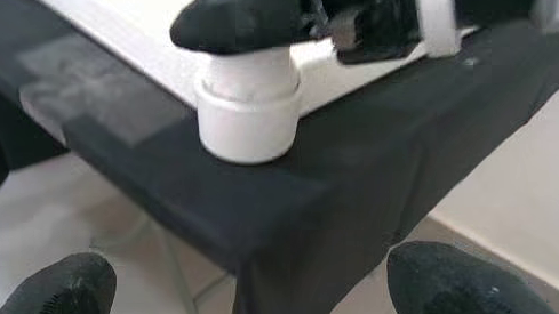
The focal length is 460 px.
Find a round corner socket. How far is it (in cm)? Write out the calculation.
Pixel: (248, 134)
Opposite edges: (198, 118), (297, 125)
Span in the image = √((297 − 198)² + (125 − 118)²) = 99 px
True span ≈ 5.4 cm
Depth = focal length × true span / span in the image = 460 × 5.4 / 99 = 25.1 cm
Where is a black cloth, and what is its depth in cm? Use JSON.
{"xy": [300, 225], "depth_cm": 23.6}
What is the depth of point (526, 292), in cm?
7.2
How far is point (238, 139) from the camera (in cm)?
24.5
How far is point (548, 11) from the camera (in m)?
0.15
